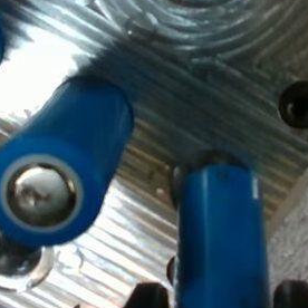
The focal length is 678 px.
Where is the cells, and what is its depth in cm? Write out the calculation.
Location: (59, 161)
Edge pixels: (25, 125), (103, 202)
Span in the image = sqrt((103 - 25)^2 + (202 - 125)^2) = 110 px
Physical span: about 1.8 cm
Depth = focal length * physical span / span in the image = 678 * 1.8 / 110 = 11.1 cm
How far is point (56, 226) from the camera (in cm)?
10.4
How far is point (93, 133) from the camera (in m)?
0.11
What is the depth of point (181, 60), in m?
0.14
